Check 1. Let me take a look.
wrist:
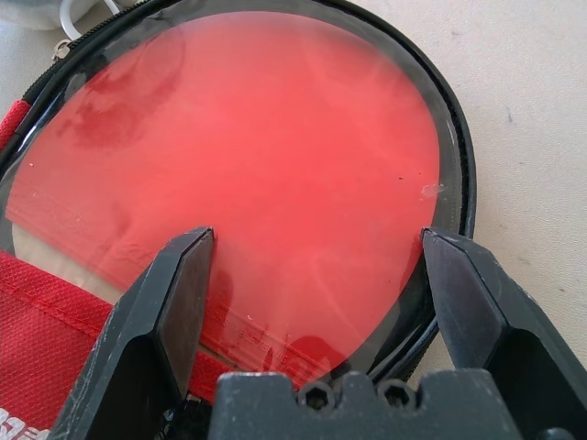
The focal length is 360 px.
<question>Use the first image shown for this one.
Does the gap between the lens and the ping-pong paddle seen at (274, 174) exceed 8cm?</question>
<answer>Yes</answer>
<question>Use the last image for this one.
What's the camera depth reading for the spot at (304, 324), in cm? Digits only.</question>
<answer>12.2</answer>
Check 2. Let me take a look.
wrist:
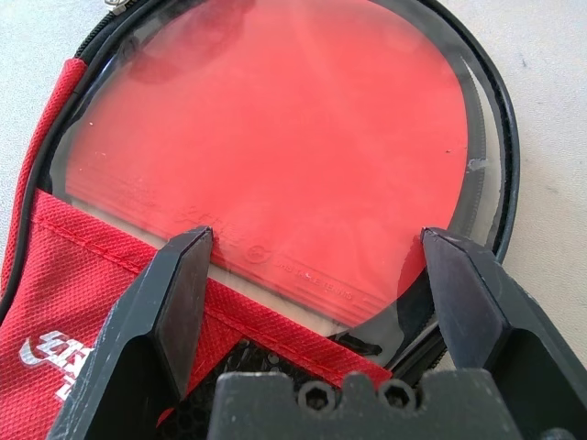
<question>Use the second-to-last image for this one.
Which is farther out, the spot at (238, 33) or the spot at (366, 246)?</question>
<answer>spot at (238, 33)</answer>
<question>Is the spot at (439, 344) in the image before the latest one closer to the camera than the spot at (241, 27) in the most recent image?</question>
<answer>Yes</answer>
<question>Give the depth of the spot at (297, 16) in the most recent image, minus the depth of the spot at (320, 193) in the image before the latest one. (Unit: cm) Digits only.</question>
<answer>2.6</answer>
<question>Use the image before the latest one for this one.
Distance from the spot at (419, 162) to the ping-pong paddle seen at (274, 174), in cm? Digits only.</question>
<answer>6.1</answer>
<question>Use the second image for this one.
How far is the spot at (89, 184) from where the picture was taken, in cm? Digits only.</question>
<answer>13.9</answer>
